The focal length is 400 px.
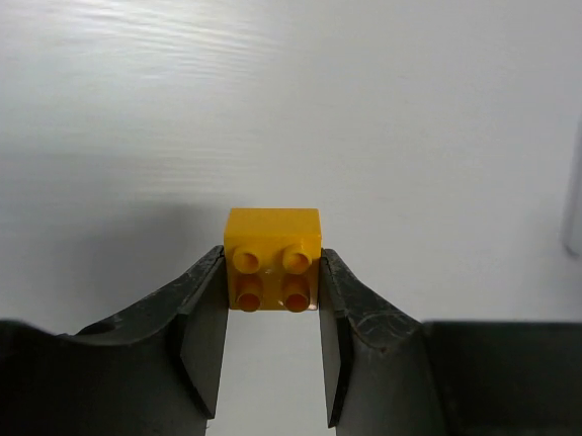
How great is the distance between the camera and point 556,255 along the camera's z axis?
0.405 m

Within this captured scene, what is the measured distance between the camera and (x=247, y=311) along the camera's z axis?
0.136m

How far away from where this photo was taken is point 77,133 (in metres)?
0.187

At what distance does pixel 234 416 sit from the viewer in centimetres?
27.7

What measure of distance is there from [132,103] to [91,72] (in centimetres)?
2.2

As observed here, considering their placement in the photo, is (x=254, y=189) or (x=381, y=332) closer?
(x=381, y=332)

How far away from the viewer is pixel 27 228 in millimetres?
189

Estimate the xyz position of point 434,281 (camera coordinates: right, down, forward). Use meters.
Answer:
(0.120, 0.053, 0.332)

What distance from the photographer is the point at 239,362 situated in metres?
0.266

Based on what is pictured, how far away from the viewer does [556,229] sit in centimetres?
39.2

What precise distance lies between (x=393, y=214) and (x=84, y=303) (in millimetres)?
207

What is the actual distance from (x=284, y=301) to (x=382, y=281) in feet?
0.609

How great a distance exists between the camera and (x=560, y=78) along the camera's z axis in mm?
332

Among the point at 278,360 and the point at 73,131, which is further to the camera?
the point at 278,360

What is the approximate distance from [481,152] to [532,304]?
0.200 meters

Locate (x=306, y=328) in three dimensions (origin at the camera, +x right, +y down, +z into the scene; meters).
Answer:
(0.011, 0.078, 0.283)

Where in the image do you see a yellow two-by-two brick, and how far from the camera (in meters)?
[272,237], 0.128 meters

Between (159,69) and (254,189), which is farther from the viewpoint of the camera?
(254,189)
